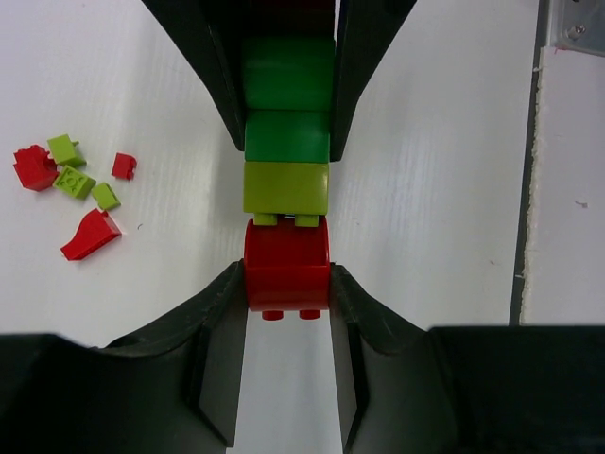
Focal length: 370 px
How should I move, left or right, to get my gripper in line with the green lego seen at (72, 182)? left
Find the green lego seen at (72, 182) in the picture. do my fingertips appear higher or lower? lower
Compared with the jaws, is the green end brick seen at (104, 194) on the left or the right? left
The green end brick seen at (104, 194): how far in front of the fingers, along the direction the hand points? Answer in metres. 0.090 metres
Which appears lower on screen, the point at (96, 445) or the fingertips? the point at (96, 445)
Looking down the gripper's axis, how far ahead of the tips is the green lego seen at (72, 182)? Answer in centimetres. 9.3 centimetres
